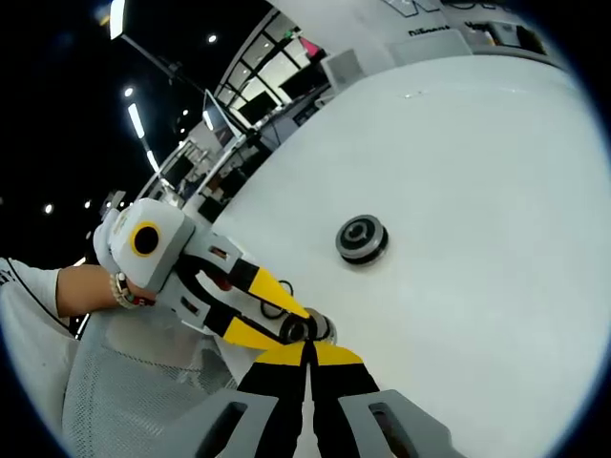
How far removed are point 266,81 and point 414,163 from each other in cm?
407.0

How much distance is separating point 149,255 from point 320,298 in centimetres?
14.6

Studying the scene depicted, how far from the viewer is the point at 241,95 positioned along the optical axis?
3.325 metres

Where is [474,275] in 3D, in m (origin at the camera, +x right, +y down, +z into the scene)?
(0.107, 0.021, 0.096)

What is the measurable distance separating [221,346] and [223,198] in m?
3.741

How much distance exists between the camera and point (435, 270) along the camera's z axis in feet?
0.385

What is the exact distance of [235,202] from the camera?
0.534 m

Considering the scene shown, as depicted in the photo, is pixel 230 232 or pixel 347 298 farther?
pixel 230 232

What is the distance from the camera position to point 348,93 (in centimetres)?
67.2

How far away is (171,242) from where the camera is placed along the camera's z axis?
13.7 cm

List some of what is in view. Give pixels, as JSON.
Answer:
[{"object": "black rubber ring", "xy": [267, 312]}]

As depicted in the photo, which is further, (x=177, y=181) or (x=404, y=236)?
(x=177, y=181)

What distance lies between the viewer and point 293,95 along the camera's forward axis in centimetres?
267.9

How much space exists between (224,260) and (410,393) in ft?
0.525

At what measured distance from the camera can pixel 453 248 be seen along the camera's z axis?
116mm

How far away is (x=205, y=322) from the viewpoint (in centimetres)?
13.0

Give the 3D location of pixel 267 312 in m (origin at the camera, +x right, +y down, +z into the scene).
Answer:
(-0.041, 0.071, 0.194)

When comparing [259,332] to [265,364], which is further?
[259,332]
